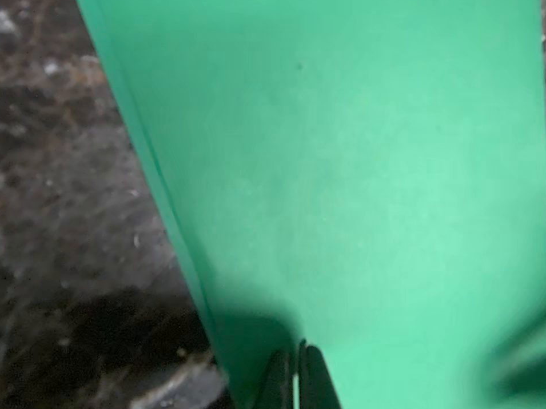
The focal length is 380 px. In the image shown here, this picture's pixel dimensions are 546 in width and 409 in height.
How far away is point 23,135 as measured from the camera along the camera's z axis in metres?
0.064

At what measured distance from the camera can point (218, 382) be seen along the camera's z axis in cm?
9.2

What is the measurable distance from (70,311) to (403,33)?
9.0cm

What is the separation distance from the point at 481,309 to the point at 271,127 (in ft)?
0.300

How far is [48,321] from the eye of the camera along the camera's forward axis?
0.238ft

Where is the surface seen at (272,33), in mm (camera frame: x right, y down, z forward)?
(0, -33, 75)

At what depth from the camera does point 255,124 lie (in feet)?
0.255

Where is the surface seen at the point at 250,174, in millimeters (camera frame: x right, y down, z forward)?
(-5, -6, 79)

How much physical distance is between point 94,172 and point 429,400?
11.0 cm

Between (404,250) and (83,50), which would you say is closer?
(83,50)

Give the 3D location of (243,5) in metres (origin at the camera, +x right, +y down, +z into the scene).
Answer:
(-0.006, -0.037, 0.071)

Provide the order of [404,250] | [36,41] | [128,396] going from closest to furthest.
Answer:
1. [36,41]
2. [128,396]
3. [404,250]

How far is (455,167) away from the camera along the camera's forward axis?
0.347 feet

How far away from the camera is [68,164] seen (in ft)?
0.223

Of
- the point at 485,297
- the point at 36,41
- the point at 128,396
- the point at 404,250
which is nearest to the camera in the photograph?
the point at 36,41

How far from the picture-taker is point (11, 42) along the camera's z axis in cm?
6.0

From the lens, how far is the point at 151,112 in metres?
0.070

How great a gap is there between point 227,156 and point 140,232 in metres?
0.021

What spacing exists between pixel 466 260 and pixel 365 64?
66mm

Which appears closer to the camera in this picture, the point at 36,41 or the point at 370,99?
the point at 36,41

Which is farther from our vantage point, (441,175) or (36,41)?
(441,175)

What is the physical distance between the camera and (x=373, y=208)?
0.312 feet

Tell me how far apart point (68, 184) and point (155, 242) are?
19mm
